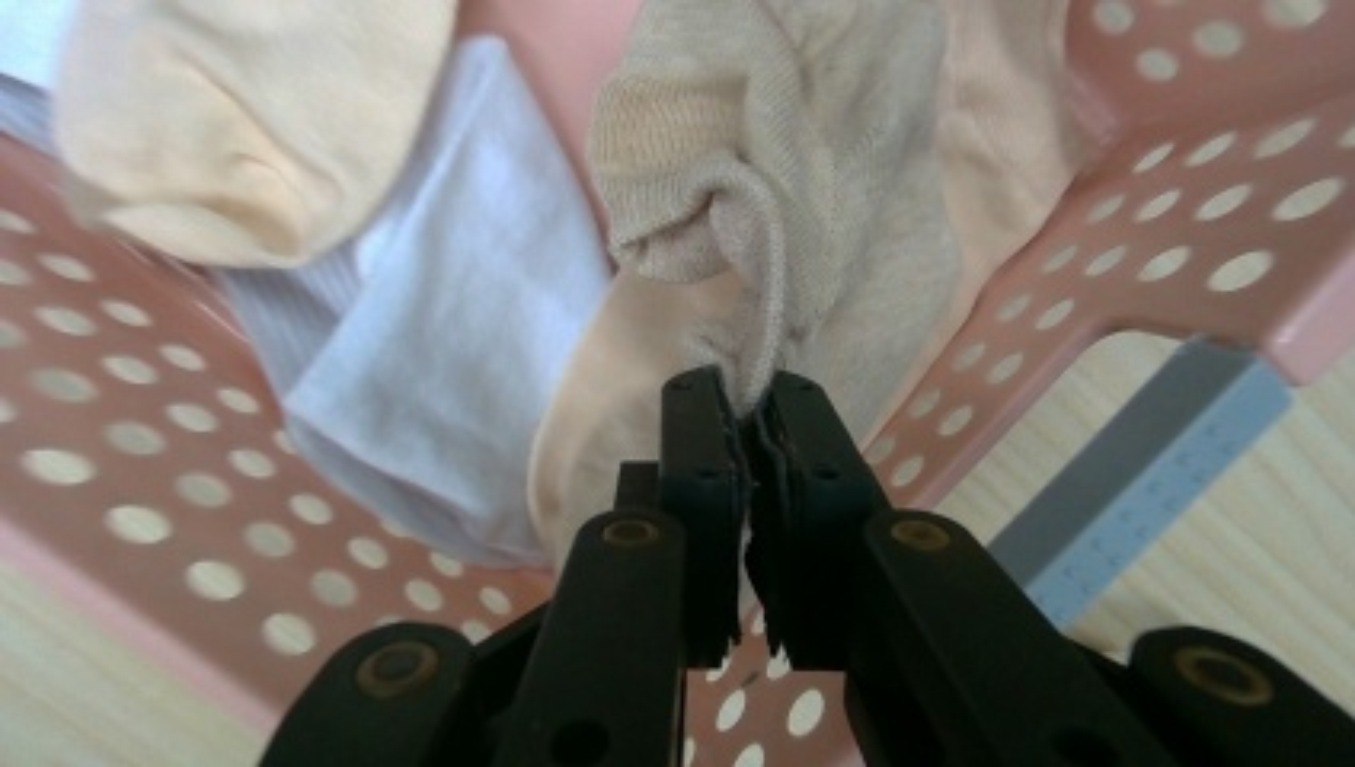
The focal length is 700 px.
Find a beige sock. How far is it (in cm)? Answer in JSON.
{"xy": [241, 103], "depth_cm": 14.5}
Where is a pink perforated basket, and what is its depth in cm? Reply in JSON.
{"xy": [167, 509], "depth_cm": 12.0}
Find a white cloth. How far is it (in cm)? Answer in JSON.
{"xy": [417, 330], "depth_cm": 14.7}
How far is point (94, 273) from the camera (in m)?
0.156
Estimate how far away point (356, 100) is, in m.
0.143
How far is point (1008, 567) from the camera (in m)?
0.112
